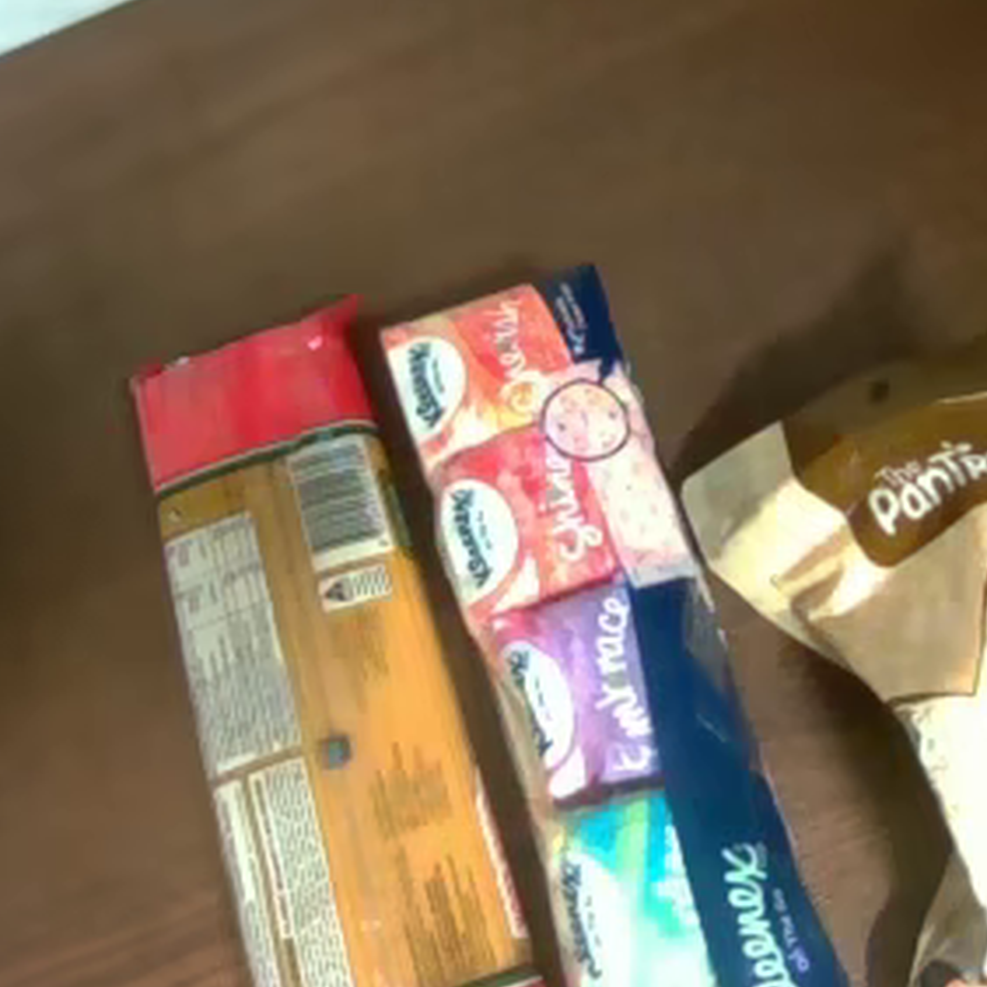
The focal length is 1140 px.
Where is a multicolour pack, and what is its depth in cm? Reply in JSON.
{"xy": [687, 918], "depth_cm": 28.0}
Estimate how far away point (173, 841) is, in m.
0.373
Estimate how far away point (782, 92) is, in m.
0.454
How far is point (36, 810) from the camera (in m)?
0.385
